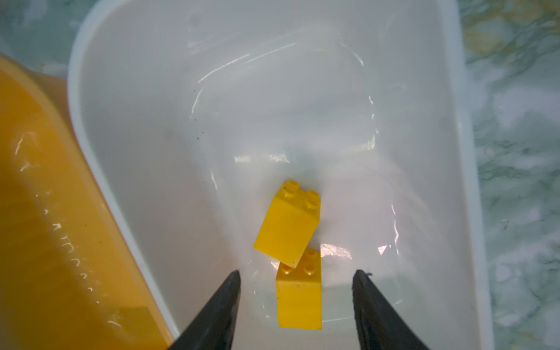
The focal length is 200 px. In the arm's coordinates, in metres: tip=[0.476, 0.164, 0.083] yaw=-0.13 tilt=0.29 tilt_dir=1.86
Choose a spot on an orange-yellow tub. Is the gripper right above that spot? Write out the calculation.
Orange-yellow tub: pixel (76, 300)
Going straight down, the gripper lands at: (297, 245)
Error right in the picture ≈ -0.216 m
Error up in the picture ≈ -0.084 m
Picture right, in the arm's axes = (cos(yaw), sin(yaw)) = (cos(-0.13), sin(-0.13)) = (0.992, -0.130)
Picture up, in the arm's axes = (-sin(yaw), cos(yaw)) = (0.130, 0.992)
Move = error right * picture right + error up * picture up = -0.216 * (0.992, -0.130) + (-0.084) * (0.130, 0.992) = (-0.225, -0.055) m
Goal = tip + move = (0.476, 0.164) + (-0.225, -0.055) = (0.251, 0.109) m
Length of the move = sqrt((-0.225)^2 + (-0.055)^2) = 0.232 m
Lined up (within 0.02 m)? 0.232 >= 0.02, so no
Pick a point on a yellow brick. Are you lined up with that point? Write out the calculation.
Yellow brick: pixel (290, 222)
Going straight down, the gripper lands at: (297, 245)
Error right in the picture ≈ -0.005 m
Error up in the picture ≈ 0.014 m
Picture right, in the arm's axes = (cos(yaw), sin(yaw)) = (cos(-0.13), sin(-0.13)) = (0.992, -0.130)
Picture up, in the arm's axes = (-sin(yaw), cos(yaw)) = (0.130, 0.992)
Move = error right * picture right + error up * picture up = -0.005 * (0.992, -0.130) + 0.014 * (0.130, 0.992) = (-0.003, 0.015) m
Goal = tip + move = (0.476, 0.164) + (-0.003, 0.015) = (0.473, 0.179) m
Length of the move = sqrt((-0.003)^2 + 0.015^2) = 0.015 m
Lined up (within 0.02 m)? 0.015 < 0.02, so yes
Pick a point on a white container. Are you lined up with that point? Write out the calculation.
White container: pixel (226, 97)
Going straight down, the gripper lands at: (297, 245)
Error right in the picture ≈ -0.054 m
Error up in the picture ≈ 0.089 m
Picture right, in the arm's axes = (cos(yaw), sin(yaw)) = (cos(-0.13), sin(-0.13)) = (0.992, -0.130)
Picture up, in the arm's axes = (-sin(yaw), cos(yaw)) = (0.130, 0.992)
Move = error right * picture right + error up * picture up = -0.054 * (0.992, -0.130) + 0.089 * (0.130, 0.992) = (-0.042, 0.095) m
Goal = tip + move = (0.476, 0.164) + (-0.042, 0.095) = (0.434, 0.259) m
Length of the move = sqrt((-0.042)^2 + 0.095^2) = 0.104 m
Lined up (within 0.02 m)? 0.104 >= 0.02, so no
